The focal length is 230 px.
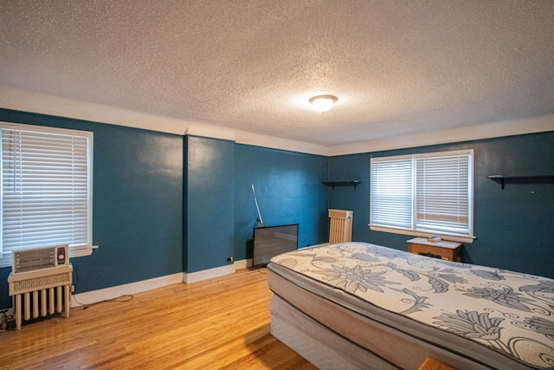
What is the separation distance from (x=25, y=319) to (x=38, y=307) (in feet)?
0.46

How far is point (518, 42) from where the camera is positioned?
5.18 ft

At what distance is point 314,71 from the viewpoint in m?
2.02

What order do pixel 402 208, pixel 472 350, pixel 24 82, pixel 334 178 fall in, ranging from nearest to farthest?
pixel 472 350 → pixel 24 82 → pixel 402 208 → pixel 334 178

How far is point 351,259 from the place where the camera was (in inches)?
91.0

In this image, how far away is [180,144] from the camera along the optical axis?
361 centimetres

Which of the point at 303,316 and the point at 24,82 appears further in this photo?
the point at 24,82

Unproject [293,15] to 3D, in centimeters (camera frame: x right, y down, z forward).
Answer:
(10, -98, 135)

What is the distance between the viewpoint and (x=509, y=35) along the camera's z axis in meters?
1.50

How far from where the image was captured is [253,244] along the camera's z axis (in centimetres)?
418

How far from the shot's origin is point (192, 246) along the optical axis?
3561 millimetres

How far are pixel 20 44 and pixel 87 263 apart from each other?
92.6 inches

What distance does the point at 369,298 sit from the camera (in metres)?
1.48

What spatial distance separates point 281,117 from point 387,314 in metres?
2.72

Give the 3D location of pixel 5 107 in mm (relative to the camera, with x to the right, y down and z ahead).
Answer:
(-2828, -803, 2439)

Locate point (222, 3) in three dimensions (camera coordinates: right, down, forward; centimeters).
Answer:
(-29, -99, 127)

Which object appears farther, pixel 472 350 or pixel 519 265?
pixel 519 265

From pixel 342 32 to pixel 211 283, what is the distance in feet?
11.4

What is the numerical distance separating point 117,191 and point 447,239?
5015mm

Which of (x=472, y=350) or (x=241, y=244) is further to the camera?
(x=241, y=244)

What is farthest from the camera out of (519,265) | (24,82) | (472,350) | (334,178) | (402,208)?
(334,178)

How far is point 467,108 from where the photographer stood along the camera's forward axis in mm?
2891

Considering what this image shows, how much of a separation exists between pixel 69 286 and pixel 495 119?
5.75m
